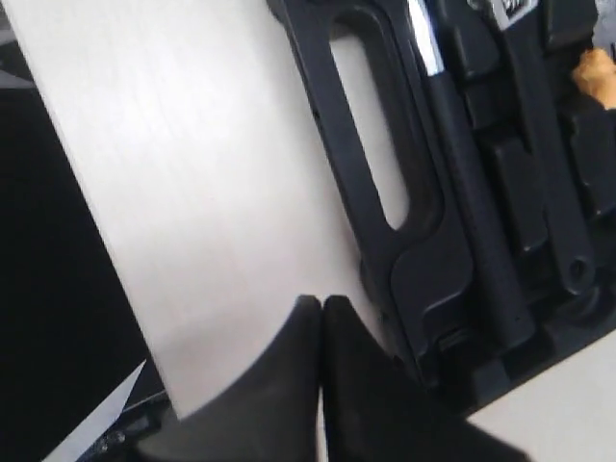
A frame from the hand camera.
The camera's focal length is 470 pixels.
Q1. From the viewpoint of this shot, is the spot at (425, 87) under 27 cm away?
A1. yes

Q2. From the camera, how far is the spot at (547, 216)?
A2. approximately 23.5 cm

Q3. The spot at (146, 272) to the spot at (609, 286), how far?
A3. approximately 23.7 cm

